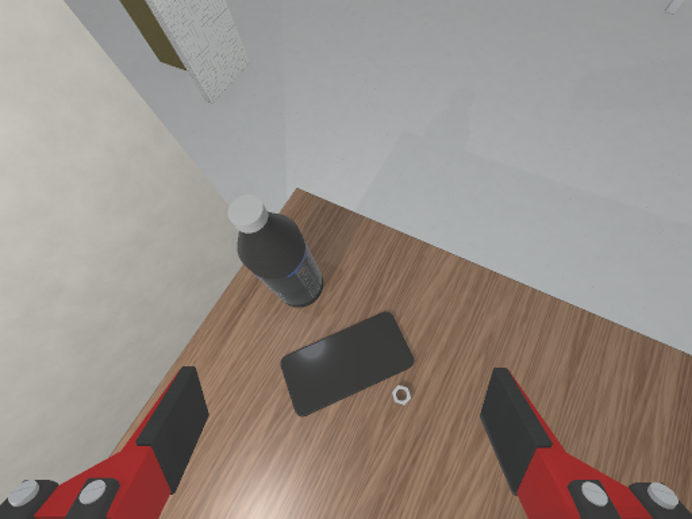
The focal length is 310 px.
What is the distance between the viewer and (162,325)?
81.5 centimetres

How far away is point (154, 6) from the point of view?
142.5 centimetres

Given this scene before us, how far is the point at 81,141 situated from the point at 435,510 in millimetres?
691

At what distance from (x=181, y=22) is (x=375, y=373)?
6.410 ft

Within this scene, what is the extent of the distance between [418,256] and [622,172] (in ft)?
5.310

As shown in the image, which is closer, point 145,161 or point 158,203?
point 145,161

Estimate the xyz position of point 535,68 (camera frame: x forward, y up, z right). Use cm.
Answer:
(176.9, 108.0, 107.2)

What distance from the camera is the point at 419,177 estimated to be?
5.119 ft

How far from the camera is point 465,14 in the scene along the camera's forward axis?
200.9 centimetres

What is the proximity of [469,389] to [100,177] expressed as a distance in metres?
0.654

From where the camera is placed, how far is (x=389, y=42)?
1973 millimetres

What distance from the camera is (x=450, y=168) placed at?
1564 mm

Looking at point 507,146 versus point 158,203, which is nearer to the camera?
point 158,203

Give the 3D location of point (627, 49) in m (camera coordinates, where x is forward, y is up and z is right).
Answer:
(1.758, 1.179, 1.580)

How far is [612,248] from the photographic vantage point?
4.360 feet

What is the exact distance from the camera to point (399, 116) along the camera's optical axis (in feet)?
5.667

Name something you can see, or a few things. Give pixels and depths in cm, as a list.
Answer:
- nut (406, 399): 36.3 cm
- bottle (276, 252): 29.0 cm
- phone (345, 362): 38.7 cm

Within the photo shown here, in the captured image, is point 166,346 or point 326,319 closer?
point 326,319
